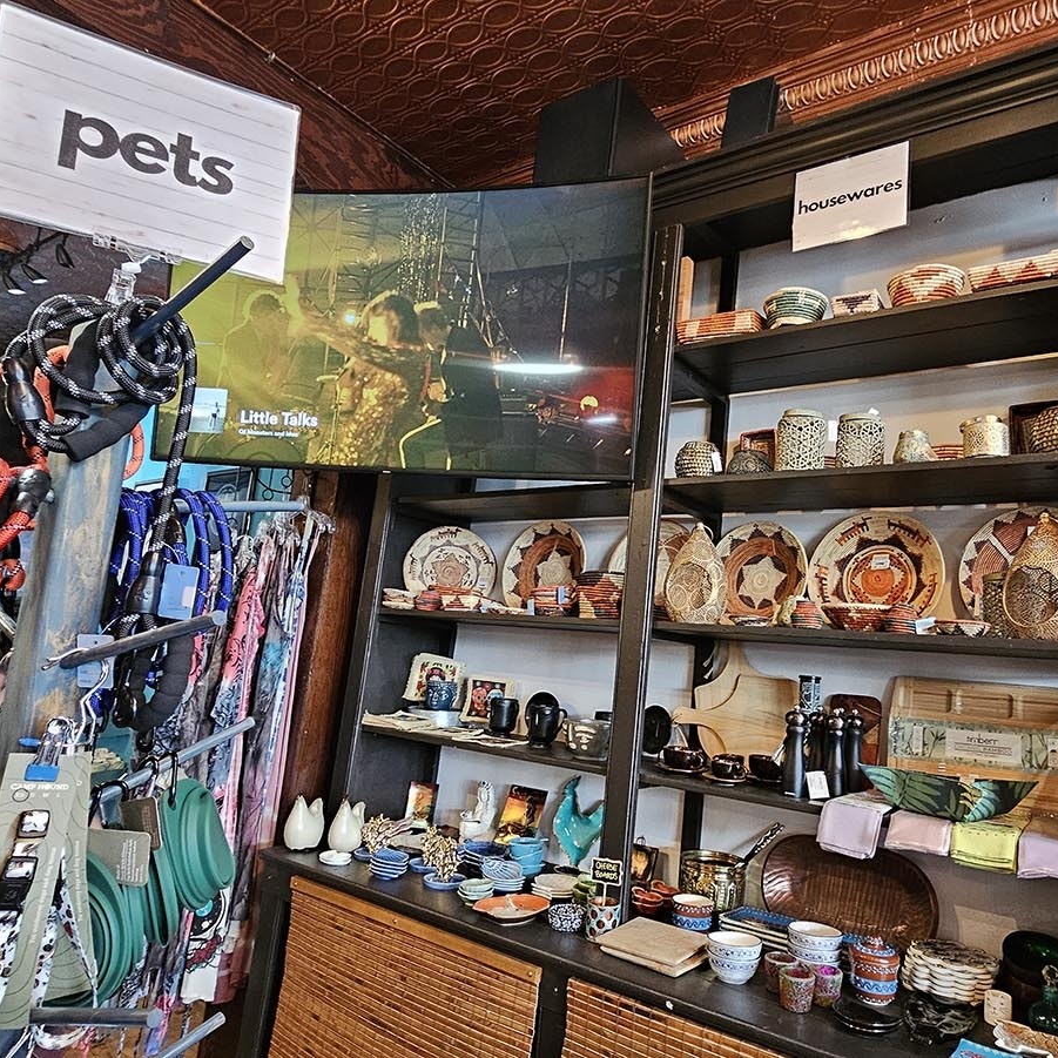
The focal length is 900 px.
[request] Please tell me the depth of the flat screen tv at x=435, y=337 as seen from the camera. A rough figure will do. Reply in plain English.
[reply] From where the picture was taken, the flat screen tv at x=435, y=337 is about 2.0 metres away.
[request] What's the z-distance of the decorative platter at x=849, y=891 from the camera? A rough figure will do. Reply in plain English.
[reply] In this image, the depth of the decorative platter at x=849, y=891 is roughly 1.7 metres.
